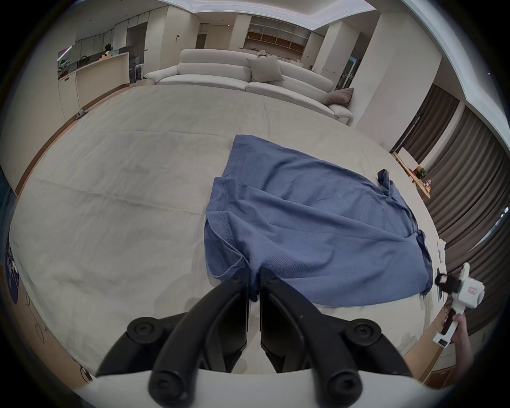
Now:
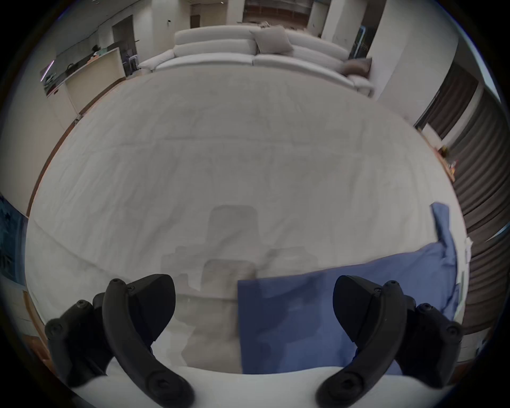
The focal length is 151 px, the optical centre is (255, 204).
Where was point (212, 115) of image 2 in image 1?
[203, 122]
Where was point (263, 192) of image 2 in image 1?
[227, 163]
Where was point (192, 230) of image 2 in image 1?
[179, 175]
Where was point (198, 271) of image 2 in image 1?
[177, 195]
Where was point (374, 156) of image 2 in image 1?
[320, 156]
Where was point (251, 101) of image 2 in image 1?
[232, 116]
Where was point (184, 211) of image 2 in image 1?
[177, 166]
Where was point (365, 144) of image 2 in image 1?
[315, 148]
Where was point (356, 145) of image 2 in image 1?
[305, 148]
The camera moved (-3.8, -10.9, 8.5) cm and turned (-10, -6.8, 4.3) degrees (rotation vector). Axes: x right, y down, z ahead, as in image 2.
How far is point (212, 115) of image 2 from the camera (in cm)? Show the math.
In image 1: (203, 122)
Lens distortion: too large to triangulate
Depth by eye ~ 24.0 cm
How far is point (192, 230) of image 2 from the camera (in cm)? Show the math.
In image 1: (179, 175)
Lens distortion: too large to triangulate
Depth by eye ~ 15.0 cm
